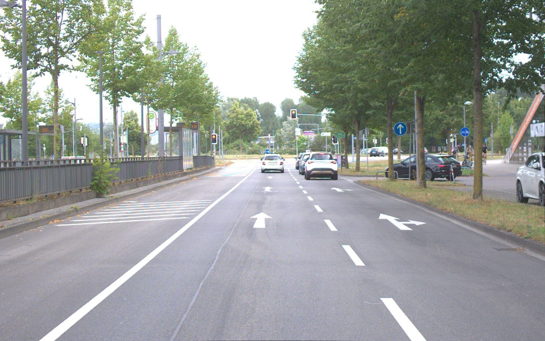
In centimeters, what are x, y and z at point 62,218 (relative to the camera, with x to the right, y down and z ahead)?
(-458, 113, 2143)

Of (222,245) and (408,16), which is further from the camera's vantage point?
(408,16)

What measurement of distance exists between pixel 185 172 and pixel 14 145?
1646 cm

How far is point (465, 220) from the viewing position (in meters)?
22.2

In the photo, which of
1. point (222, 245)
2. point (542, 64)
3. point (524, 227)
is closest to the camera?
point (222, 245)

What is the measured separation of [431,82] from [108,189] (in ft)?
41.5

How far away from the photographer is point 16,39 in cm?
2667

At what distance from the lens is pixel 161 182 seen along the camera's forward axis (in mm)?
42931

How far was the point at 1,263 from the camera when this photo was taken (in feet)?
43.9

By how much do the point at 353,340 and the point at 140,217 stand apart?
15337 mm

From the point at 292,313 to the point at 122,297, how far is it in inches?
74.6

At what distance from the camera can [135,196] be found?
31900 millimetres

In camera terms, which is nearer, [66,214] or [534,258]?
[534,258]

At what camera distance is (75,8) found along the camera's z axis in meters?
27.0

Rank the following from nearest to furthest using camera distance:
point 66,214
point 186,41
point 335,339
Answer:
point 335,339 < point 66,214 < point 186,41

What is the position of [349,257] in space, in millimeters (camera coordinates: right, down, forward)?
(1163, 1334, 14418)

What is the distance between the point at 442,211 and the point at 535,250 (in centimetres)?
956

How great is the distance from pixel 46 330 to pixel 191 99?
48727 millimetres

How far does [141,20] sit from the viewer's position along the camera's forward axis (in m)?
37.2

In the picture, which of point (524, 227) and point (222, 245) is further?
point (524, 227)

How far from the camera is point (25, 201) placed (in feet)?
69.4

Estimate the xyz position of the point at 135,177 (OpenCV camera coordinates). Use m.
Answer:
(-5.08, 0.40, 36.49)

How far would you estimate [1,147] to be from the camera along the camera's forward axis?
59.1m
